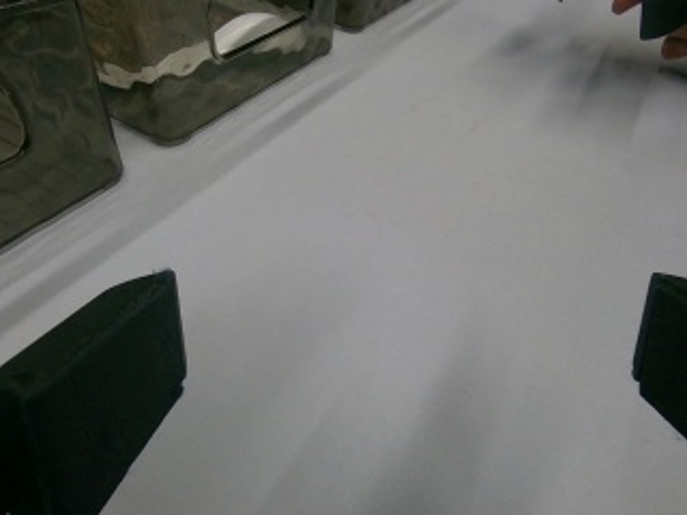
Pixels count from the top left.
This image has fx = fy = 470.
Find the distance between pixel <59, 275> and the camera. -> About 18 centimeters from the camera.
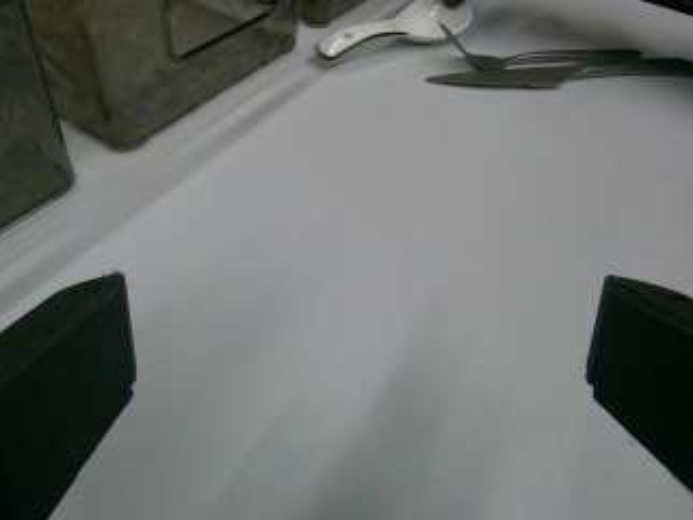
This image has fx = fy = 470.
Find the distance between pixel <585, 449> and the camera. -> About 16 centimeters from the camera.
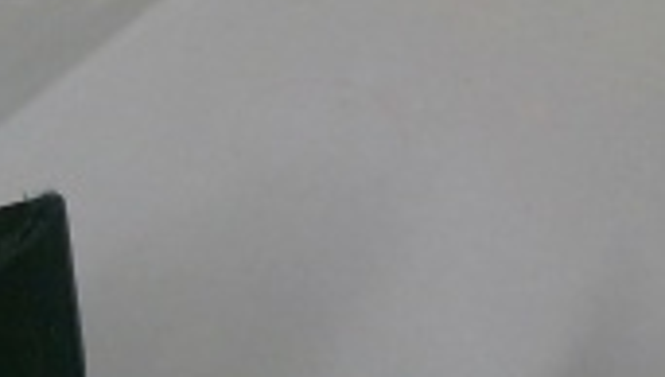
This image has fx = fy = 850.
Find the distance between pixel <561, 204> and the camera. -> About 19 centimeters from the camera.
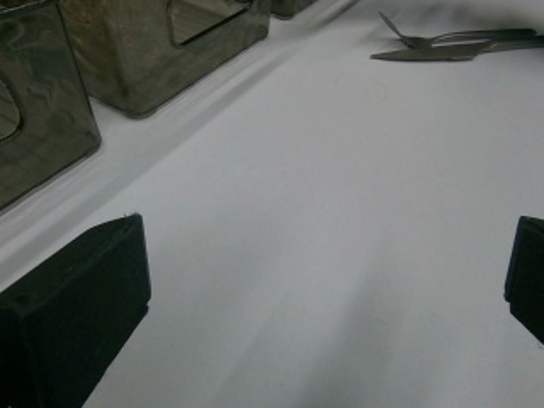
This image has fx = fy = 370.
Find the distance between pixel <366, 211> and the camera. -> About 19 centimeters from the camera.
